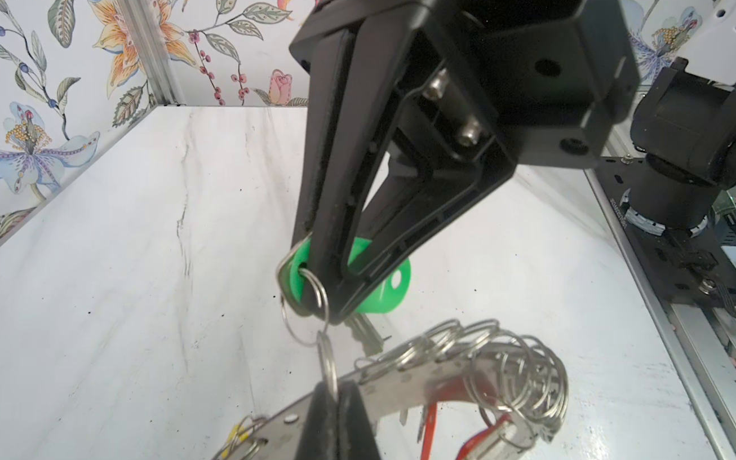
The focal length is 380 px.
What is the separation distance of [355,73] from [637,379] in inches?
12.93

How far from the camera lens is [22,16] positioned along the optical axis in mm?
460

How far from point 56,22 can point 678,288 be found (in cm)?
82.4

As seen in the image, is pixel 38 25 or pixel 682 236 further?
pixel 38 25

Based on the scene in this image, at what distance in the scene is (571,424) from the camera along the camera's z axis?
0.966 ft

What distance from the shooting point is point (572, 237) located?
1.364 ft

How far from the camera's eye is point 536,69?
0.103 meters

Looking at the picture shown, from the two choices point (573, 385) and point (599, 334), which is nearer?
point (573, 385)

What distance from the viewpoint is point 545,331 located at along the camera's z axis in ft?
1.128

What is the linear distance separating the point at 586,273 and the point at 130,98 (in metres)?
0.763

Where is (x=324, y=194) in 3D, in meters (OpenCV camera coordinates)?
(-0.013, -0.010, 0.107)

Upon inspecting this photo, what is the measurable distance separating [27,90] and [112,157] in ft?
0.441

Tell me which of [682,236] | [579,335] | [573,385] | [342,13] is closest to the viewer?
[342,13]

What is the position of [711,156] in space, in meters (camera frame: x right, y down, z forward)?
(0.275, -0.057, 0.325)

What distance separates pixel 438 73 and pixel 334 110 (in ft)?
0.102

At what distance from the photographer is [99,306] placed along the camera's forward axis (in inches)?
14.73

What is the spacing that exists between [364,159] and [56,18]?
26.79 inches

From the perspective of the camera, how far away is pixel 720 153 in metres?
0.326

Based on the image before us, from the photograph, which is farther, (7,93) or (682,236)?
(7,93)

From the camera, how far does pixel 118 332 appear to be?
354mm

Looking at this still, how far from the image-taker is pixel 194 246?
1.402ft

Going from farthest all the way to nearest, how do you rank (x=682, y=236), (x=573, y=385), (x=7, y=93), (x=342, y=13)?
(x=7, y=93), (x=682, y=236), (x=573, y=385), (x=342, y=13)

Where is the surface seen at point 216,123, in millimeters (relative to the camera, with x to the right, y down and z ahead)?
(-265, -175, 626)
